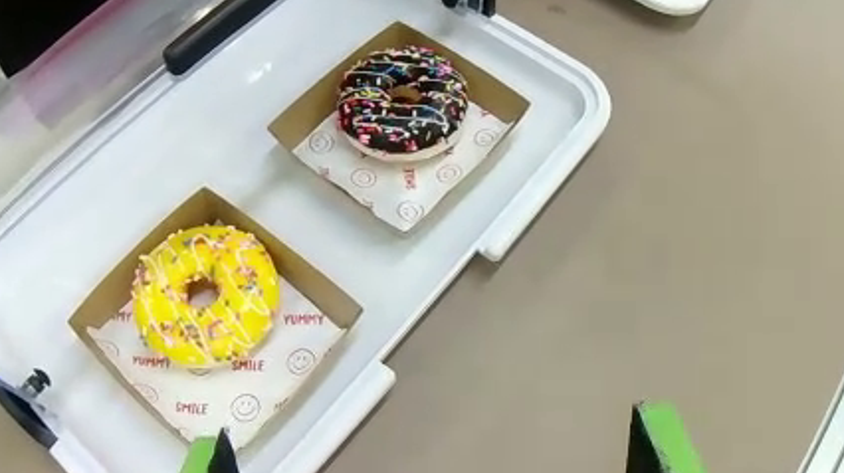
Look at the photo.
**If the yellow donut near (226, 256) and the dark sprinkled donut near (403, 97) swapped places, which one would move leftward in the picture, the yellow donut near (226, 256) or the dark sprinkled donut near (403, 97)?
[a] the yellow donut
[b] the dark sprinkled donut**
[b]

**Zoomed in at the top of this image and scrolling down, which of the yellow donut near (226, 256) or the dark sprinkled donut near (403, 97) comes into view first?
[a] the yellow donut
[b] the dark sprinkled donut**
[b]

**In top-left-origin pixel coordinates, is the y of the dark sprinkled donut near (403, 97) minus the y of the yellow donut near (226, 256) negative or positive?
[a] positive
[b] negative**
[b]

